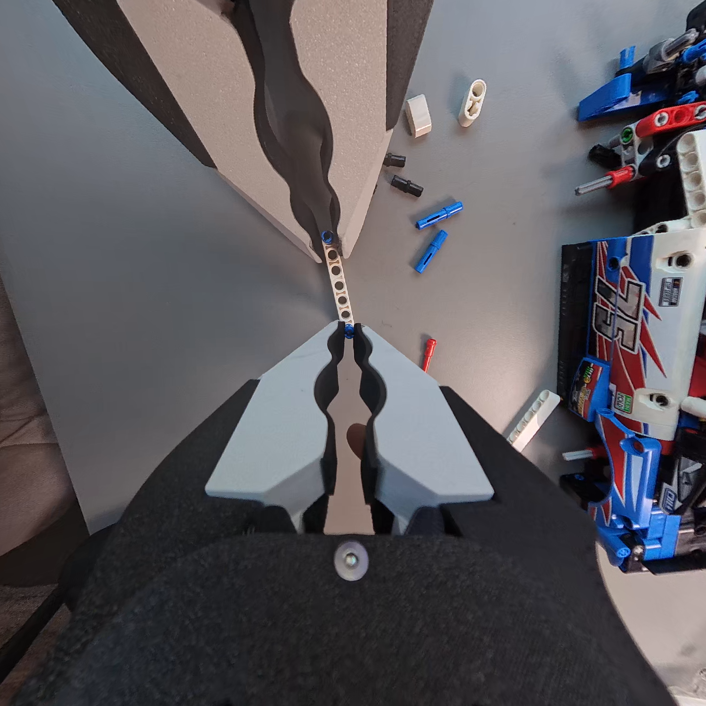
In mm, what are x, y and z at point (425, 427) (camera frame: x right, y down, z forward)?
(19, 20, 79)

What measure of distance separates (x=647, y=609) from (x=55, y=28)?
0.53m

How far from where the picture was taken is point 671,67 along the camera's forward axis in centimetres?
12.7

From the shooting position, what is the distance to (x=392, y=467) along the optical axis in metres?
0.07

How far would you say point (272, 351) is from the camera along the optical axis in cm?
17.5

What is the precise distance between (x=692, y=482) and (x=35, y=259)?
0.34m

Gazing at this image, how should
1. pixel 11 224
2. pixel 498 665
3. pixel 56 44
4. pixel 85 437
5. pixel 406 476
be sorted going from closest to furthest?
pixel 498 665 < pixel 406 476 < pixel 56 44 < pixel 11 224 < pixel 85 437

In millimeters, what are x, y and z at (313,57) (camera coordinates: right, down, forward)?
(-11, -80, 80)

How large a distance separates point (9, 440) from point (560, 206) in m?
0.34

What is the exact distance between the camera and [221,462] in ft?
0.23

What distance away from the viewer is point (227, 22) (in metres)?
0.07

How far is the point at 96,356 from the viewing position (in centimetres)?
17.4

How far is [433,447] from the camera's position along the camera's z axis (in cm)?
7.4

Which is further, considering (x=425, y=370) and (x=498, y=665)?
(x=425, y=370)

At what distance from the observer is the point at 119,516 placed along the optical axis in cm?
20.6

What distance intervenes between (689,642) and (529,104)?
1.439ft

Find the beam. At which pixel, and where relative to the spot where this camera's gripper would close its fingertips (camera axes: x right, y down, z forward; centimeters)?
(339, 286), offset (-0.7, -2.2, 1.1)

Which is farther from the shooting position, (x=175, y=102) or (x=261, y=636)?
(x=175, y=102)

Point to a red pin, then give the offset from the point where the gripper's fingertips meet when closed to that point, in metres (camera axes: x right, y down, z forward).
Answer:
(428, 355), offset (0.044, 0.016, 0.020)
